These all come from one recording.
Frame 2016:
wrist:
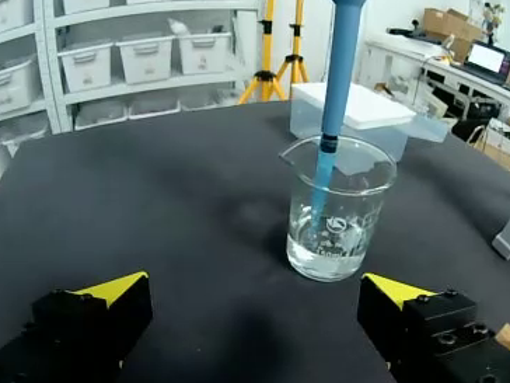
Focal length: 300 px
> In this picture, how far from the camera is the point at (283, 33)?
I'd estimate 197.6 centimeters.
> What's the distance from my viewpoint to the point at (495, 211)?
Close to 25.6 centimeters.
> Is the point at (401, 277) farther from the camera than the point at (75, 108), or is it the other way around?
The point at (75, 108), I'd say.
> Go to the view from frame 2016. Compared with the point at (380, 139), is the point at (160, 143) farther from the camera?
Yes.
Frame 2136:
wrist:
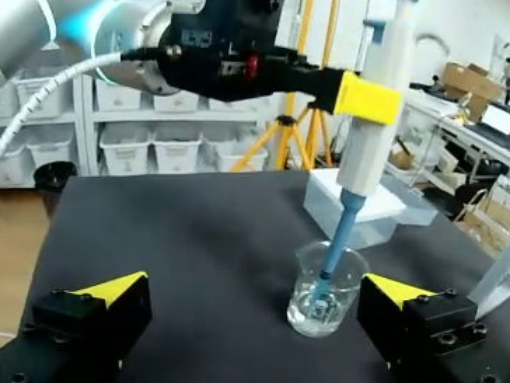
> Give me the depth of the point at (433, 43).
That's 238.3 centimeters.
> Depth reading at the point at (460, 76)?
It's roughly 237.4 centimeters from the lens.
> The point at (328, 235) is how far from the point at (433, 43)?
About 307.6 centimeters.
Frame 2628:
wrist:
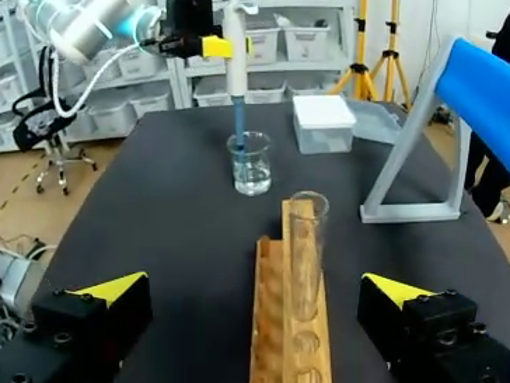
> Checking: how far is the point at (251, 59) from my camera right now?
About 170.6 centimeters.
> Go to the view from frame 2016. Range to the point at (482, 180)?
About 30.7 centimeters.
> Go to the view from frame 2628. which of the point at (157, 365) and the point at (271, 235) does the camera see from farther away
The point at (271, 235) is deeper.
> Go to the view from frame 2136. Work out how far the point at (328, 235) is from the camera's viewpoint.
The camera is 41.8 centimeters from the point at (328, 235).
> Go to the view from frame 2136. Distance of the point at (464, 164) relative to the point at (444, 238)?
Best guess: 291.4 centimeters.
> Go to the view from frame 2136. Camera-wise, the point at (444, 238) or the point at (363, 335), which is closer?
The point at (363, 335) is in front.
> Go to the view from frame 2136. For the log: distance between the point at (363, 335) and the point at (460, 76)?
~320.9 centimeters
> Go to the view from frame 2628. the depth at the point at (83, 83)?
Close to 185.8 centimeters.
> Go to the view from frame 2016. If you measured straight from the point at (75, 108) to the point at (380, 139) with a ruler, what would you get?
Estimated: 177.9 centimeters.
